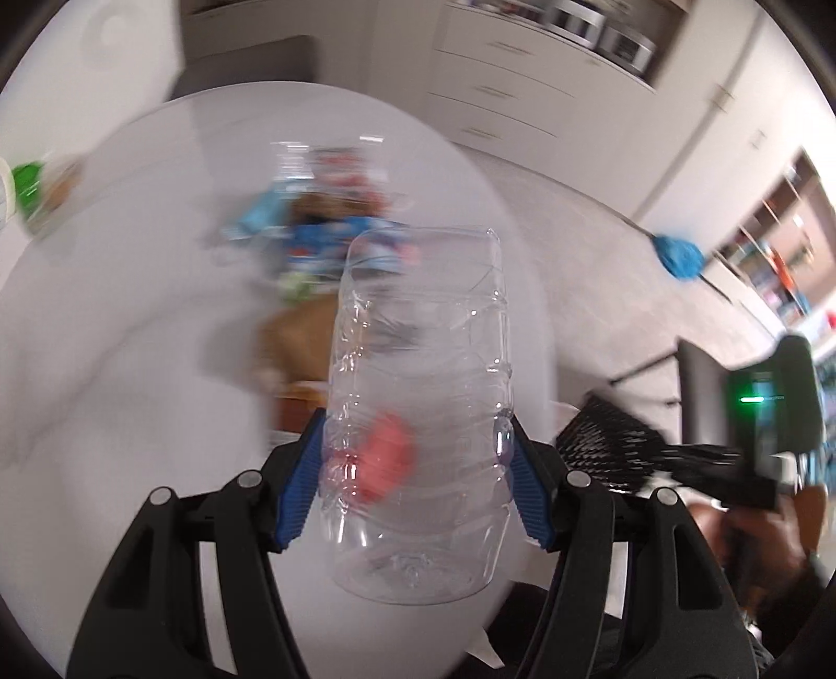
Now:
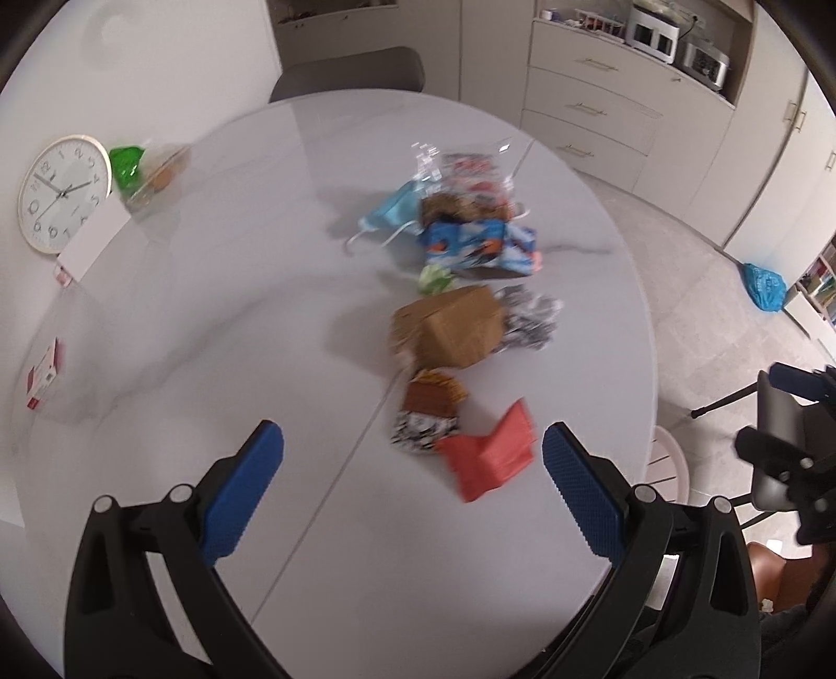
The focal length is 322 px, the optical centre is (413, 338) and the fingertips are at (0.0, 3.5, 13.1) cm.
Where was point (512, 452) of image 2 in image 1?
[390, 461]
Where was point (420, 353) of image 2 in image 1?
[284, 367]
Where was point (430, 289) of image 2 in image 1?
[291, 297]
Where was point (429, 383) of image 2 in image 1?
[293, 398]
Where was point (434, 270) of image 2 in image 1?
[295, 276]
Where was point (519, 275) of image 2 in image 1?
[387, 274]
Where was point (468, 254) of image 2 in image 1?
[332, 255]
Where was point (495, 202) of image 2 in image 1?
[363, 197]
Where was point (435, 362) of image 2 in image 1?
[298, 376]
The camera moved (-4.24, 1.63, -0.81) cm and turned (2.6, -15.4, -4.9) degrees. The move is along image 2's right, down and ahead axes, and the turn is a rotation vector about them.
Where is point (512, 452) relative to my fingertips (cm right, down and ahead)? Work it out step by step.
In image 1: (390, 461)
Lens distortion: too large to triangulate
Depth by eye ≈ 21.8 cm
Right of the camera ≈ 7.3 cm
Down from the camera ≈ 8.4 cm
From the fingertips = (right, down, depth) - fingertips = (7.3, 8.4, 21.8) - (0.0, 3.5, 13.1) = (7.3, 4.9, 8.7) cm
Is that point where the fingertips would close? no
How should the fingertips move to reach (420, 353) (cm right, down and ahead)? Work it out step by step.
In image 1: (284, 367)
Lens distortion: too large to triangulate
Depth by eye ≈ 25.5 cm
Right of the camera = (x - centre x) × depth / focal length = (420 - 413) × 25.5 / 322 = 0.6 cm
Down from the camera = (y - centre y) × depth / focal length = (353 - 338) × 25.5 / 322 = 1.2 cm
From the fingertips = (right, down, depth) - fingertips = (0.6, 1.2, 25.5) - (0.0, 3.5, 13.1) = (0.6, -2.3, 12.4) cm
Is that point where the fingertips would close? no
